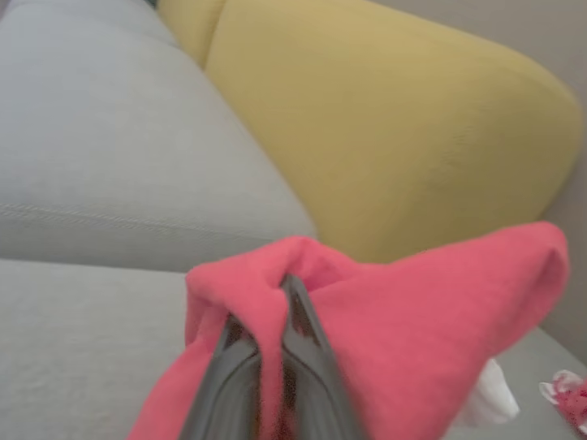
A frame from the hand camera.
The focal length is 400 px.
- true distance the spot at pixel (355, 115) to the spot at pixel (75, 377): 58.6 centimeters.
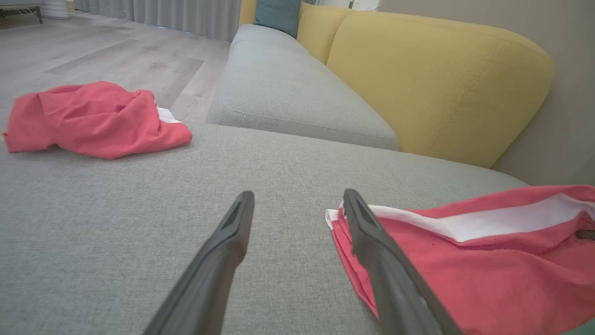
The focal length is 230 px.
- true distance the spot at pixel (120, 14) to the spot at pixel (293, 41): 257.9 centimeters.
